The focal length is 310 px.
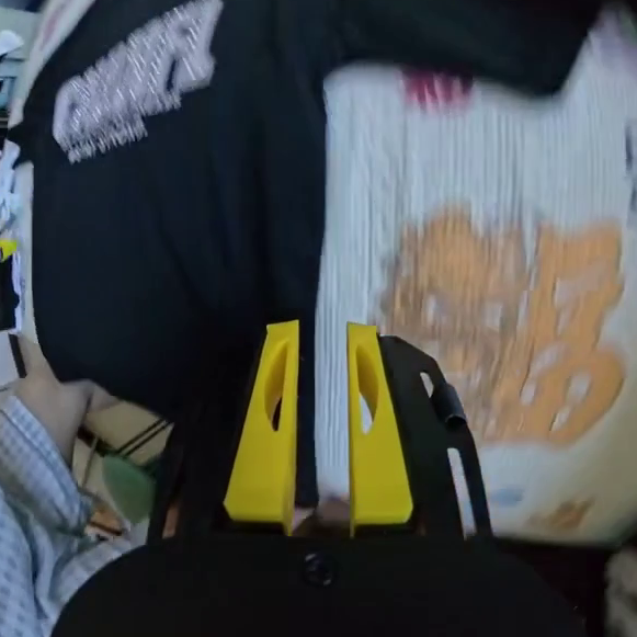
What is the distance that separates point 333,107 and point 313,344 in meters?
0.166

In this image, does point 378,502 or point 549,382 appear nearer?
point 378,502

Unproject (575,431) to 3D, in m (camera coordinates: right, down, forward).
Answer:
(0.177, 0.075, 0.157)

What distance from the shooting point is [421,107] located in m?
0.156

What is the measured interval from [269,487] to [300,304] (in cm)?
16.3

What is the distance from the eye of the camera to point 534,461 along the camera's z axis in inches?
6.82

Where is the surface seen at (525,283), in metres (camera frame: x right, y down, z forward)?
(0.122, -0.022, 0.156)

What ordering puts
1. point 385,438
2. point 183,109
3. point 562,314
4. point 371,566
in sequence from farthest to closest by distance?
point 183,109, point 562,314, point 385,438, point 371,566

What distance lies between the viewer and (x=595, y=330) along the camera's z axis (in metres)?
0.143

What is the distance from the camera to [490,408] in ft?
0.588

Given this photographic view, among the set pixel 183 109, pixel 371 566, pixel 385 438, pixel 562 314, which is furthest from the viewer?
pixel 183 109

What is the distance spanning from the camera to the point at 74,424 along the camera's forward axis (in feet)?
1.474

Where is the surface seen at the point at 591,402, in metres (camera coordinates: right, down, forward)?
(0.182, 0.053, 0.149)

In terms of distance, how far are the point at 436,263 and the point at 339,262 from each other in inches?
2.48

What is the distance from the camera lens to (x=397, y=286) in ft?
0.616

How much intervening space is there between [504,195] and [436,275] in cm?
6.3

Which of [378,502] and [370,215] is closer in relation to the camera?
[378,502]

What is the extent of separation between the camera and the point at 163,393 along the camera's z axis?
0.326 m

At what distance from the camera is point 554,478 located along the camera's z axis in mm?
169

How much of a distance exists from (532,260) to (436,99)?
11.2 centimetres

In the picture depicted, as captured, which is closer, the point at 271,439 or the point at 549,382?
the point at 271,439

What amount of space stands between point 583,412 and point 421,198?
17.8 centimetres

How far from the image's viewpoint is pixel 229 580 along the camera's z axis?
0.131 ft
